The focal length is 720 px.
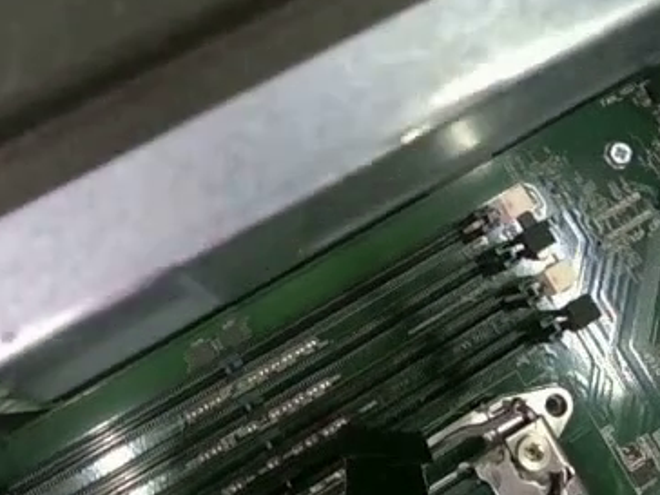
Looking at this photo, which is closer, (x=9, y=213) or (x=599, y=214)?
(x=9, y=213)

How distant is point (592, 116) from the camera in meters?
0.20

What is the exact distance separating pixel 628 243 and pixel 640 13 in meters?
0.17

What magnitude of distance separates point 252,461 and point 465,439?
0.173 feet

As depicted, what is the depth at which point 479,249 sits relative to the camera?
0.19 meters

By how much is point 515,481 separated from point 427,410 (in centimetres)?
2.7

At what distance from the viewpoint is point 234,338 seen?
7.26 inches

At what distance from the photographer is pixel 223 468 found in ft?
0.59

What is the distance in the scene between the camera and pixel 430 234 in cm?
19.0

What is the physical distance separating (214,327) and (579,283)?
0.317 ft

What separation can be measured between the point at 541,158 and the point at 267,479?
0.11 meters

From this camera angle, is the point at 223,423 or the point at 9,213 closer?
the point at 9,213

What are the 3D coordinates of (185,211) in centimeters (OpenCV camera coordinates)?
(-0.7, -0.2, 3.7)

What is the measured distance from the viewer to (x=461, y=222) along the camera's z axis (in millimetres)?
190

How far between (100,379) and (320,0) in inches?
6.35

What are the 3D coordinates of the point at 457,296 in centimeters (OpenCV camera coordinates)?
(3.3, 1.2, 18.7)

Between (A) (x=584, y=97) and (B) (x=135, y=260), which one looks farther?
(A) (x=584, y=97)

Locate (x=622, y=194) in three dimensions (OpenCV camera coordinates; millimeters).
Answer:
(81, -15, 196)

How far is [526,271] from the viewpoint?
0.596 ft

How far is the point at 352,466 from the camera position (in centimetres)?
13.5

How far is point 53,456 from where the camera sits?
17.8cm
